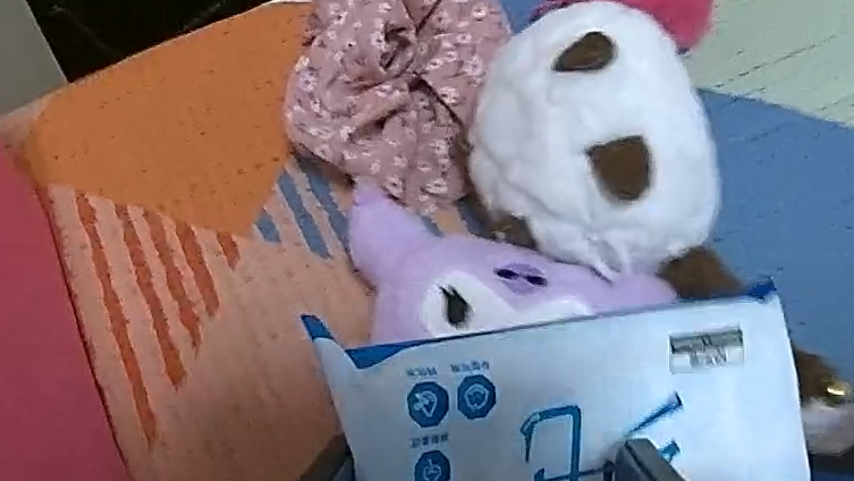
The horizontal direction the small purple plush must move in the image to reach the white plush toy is right.
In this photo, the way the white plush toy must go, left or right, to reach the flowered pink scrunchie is left.
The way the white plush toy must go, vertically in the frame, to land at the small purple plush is down.
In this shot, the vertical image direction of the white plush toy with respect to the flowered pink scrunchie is down.
